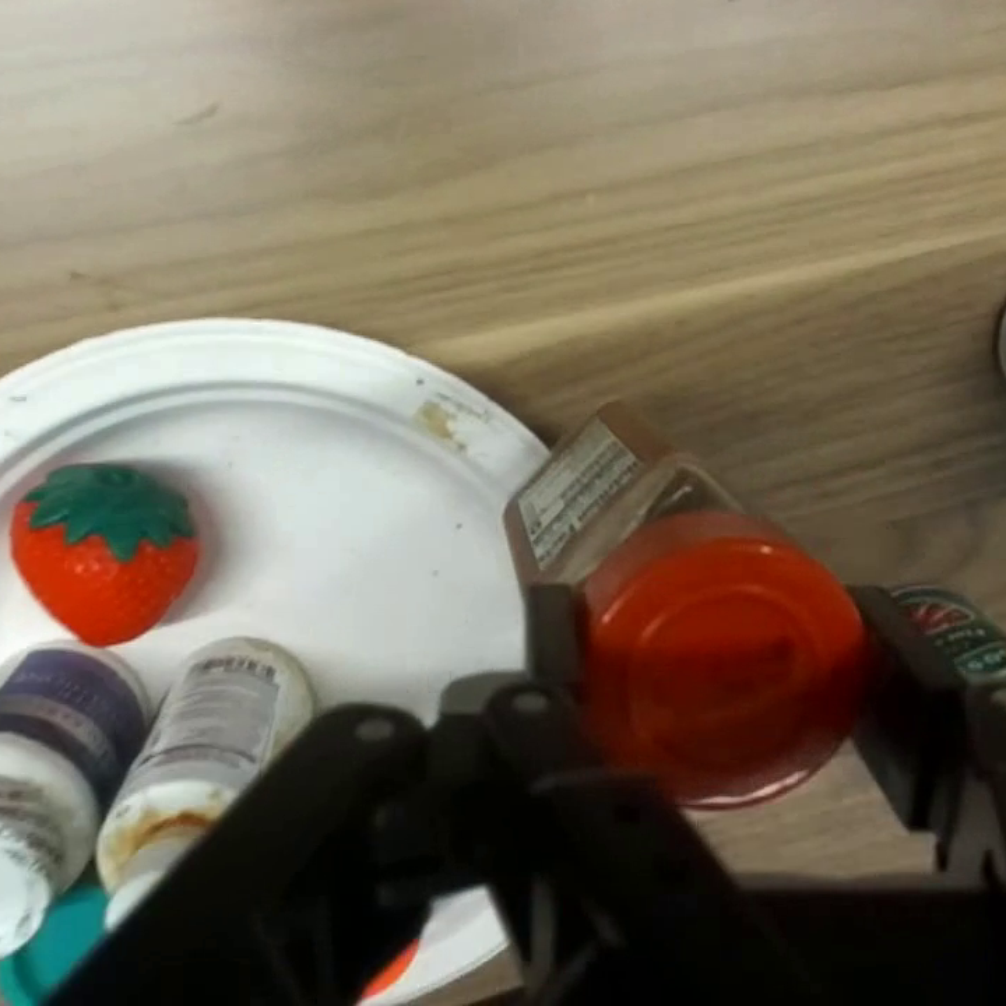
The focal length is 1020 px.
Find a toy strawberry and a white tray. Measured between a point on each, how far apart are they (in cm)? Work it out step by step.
Toy strawberry: pixel (99, 526), depth ≈ 23.6 cm
White tray: pixel (347, 458), depth ≈ 28.1 cm
Difference across the image ≈ 5.2 cm
Depth difference = 28.1 - 23.6 = 4.5 cm
Distance = √(difference across the image² + depth difference²) = √(5.2² + 4.5²) = 6.9 cm
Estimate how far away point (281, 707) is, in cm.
27.3
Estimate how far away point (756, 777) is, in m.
0.153
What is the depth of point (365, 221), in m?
0.265
